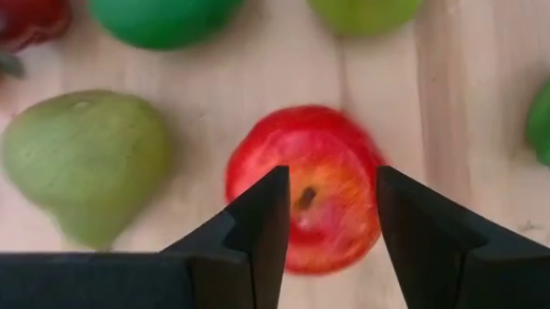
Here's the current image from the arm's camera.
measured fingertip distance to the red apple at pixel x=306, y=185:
1.3 inches
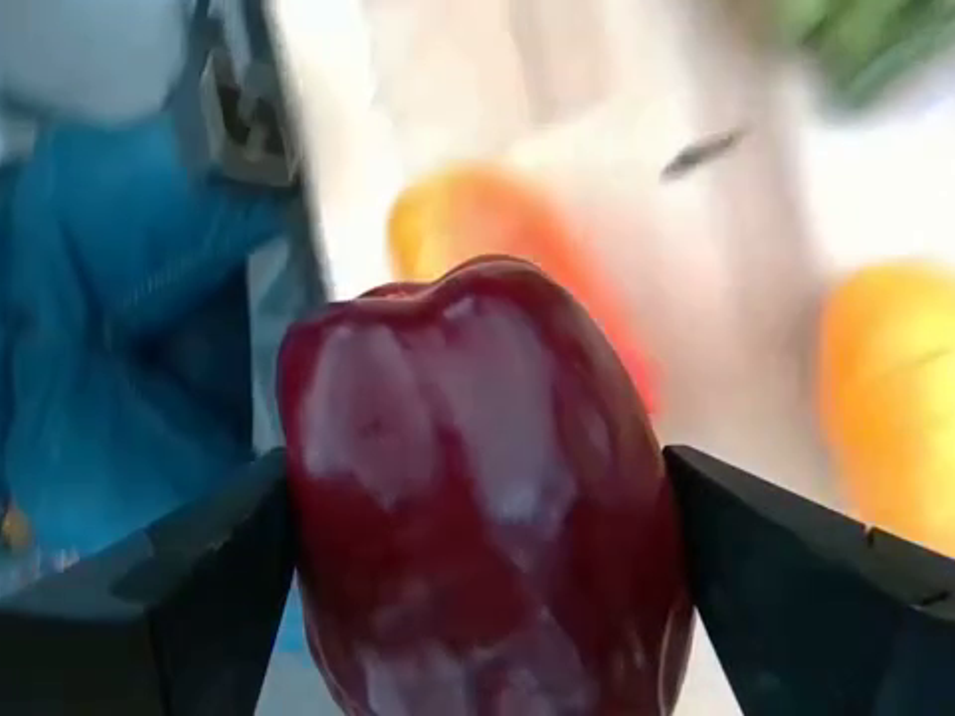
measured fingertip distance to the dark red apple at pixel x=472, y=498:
1.1 inches
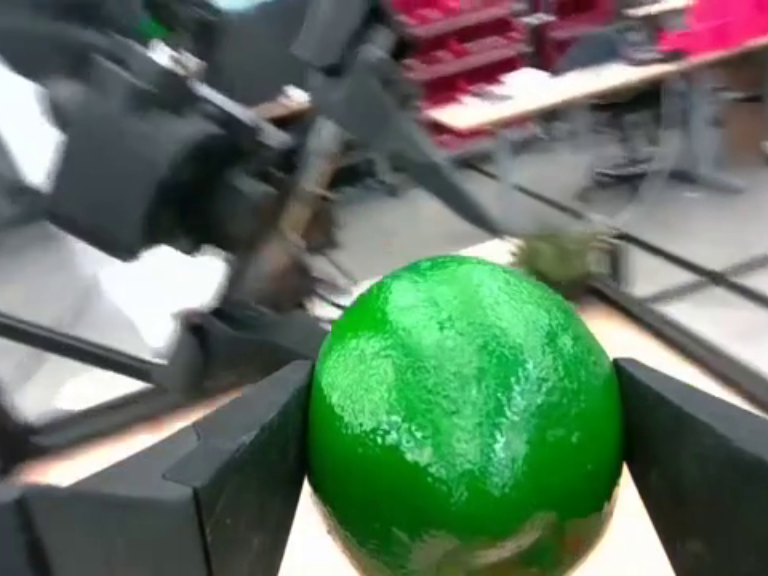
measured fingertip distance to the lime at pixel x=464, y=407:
1.2 inches
